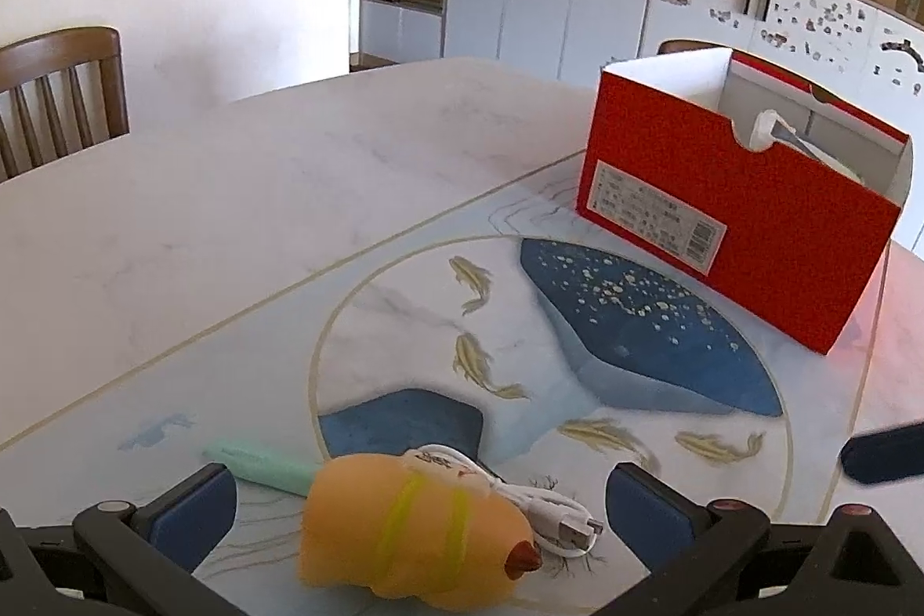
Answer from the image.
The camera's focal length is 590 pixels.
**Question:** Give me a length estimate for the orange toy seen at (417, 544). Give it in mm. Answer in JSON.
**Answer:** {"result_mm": 75}

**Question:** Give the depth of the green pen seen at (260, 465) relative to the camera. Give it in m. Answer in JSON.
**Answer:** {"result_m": 0.229}

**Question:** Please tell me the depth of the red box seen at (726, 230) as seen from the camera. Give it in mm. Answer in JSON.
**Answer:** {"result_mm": 323}

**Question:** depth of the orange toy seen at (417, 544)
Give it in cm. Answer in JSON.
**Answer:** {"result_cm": 16.8}

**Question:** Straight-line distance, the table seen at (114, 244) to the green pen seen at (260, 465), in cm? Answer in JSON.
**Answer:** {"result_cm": 21.0}

